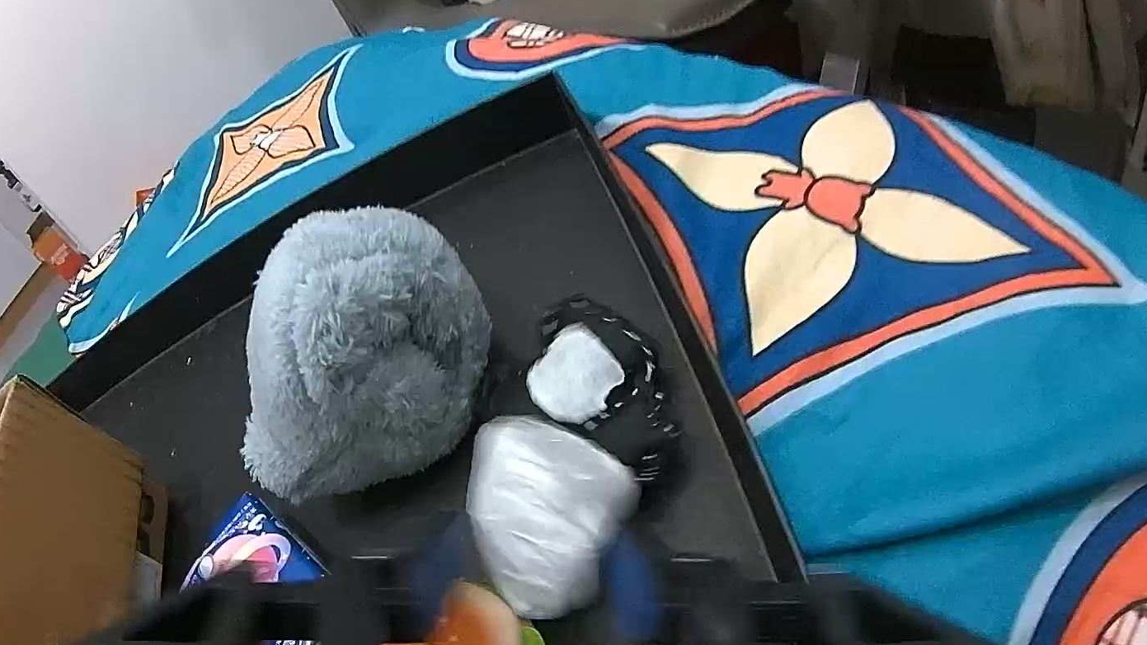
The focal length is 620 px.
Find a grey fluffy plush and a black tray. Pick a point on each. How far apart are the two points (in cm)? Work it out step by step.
Grey fluffy plush: pixel (369, 325), depth ≈ 15.7 cm
Black tray: pixel (516, 180), depth ≈ 26.3 cm
Gap in the image plane ≈ 8.2 cm
Depth gap = 26.3 - 15.7 = 10.6 cm
Straight-line distance = √(gap in the image plane² + depth gap²) = √(8.2² + 10.6²) = 13.4 cm
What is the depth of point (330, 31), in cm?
135.5
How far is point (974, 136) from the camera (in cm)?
18.6
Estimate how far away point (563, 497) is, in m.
0.126
